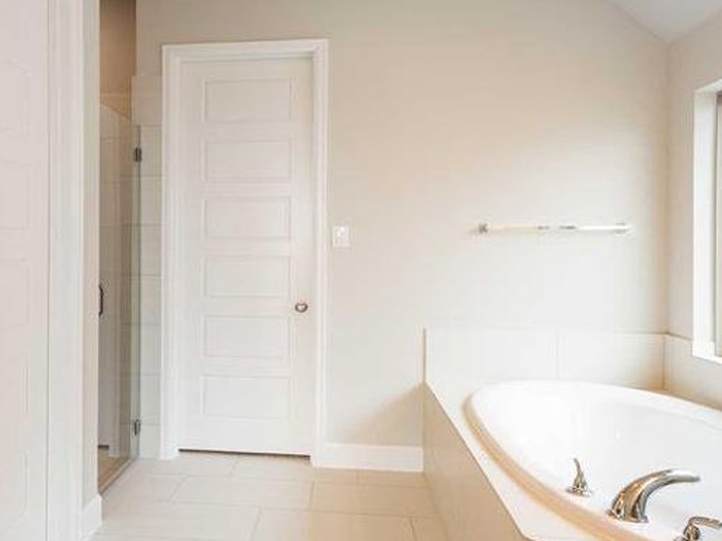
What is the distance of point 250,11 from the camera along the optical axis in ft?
9.86

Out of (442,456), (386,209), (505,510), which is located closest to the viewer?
(505,510)

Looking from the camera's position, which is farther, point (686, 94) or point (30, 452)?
point (686, 94)

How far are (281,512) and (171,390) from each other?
939 mm

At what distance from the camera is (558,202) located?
3.10 meters

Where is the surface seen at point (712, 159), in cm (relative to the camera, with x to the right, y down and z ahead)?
(152, -50, 293)

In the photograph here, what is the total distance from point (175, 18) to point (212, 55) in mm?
283

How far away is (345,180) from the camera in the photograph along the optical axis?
3057 millimetres

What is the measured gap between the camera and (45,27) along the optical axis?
1904 mm

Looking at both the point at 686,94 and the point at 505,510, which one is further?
the point at 686,94

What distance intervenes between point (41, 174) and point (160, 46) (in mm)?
1405

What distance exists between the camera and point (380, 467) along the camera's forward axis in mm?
3100

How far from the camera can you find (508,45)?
308 cm

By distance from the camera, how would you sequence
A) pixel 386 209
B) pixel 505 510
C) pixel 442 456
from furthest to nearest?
pixel 386 209 → pixel 442 456 → pixel 505 510

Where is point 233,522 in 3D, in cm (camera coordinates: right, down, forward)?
(-54, 104, 238)

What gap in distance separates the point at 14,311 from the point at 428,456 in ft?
6.54

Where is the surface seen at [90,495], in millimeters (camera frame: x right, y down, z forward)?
(-1070, 884, 2169)

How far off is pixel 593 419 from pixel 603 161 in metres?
1.23

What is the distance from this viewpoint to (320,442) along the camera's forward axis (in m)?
3.07

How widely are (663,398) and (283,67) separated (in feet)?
7.71

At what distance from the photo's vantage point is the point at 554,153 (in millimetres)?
3088

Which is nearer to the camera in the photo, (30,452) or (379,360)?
(30,452)

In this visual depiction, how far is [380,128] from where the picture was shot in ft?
10.0
